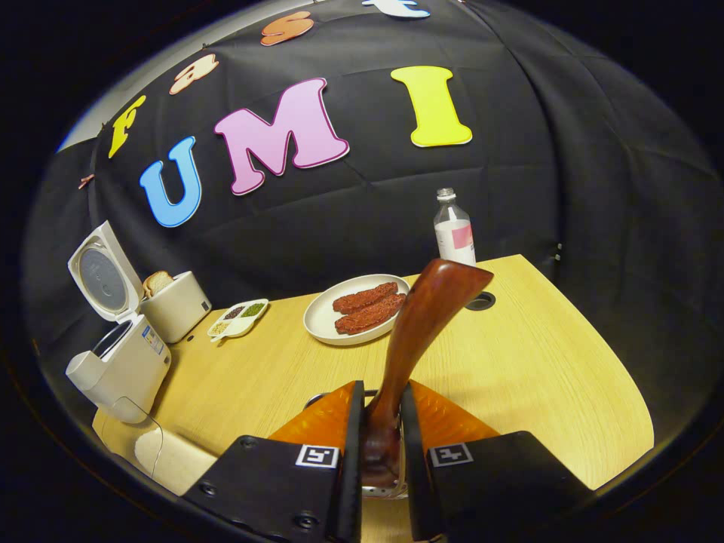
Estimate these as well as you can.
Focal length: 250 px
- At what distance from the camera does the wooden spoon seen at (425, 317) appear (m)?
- I'd estimate 0.088 m.
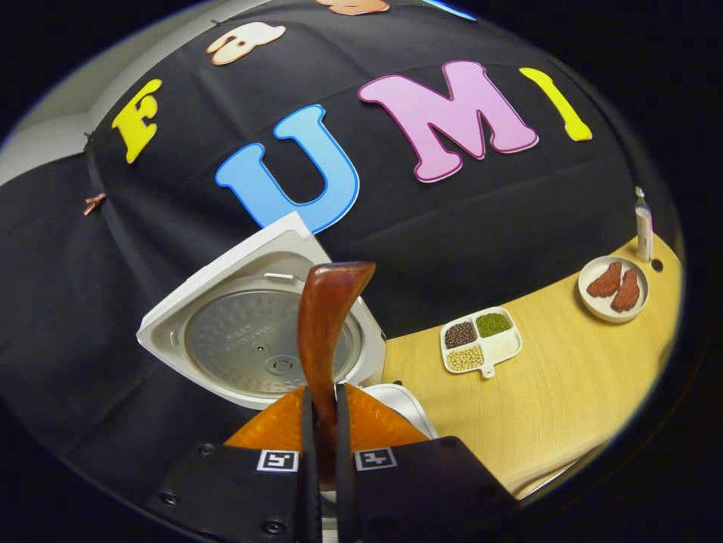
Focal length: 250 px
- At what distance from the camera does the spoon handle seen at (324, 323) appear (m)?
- I'd estimate 0.098 m.
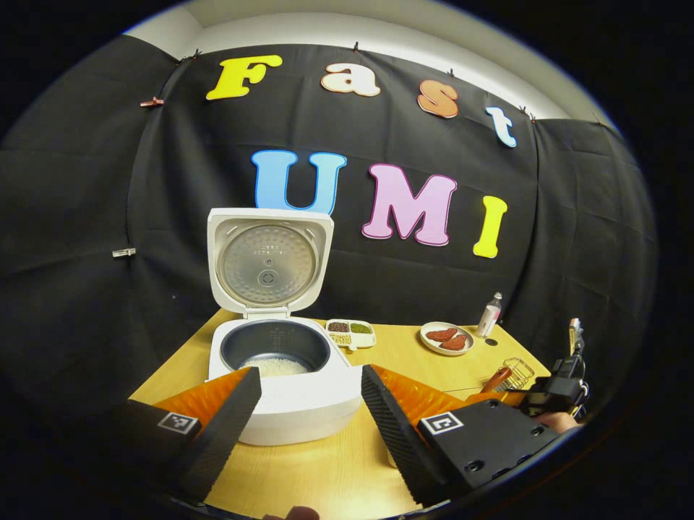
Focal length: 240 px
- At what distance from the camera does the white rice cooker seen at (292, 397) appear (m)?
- I'd estimate 0.232 m.
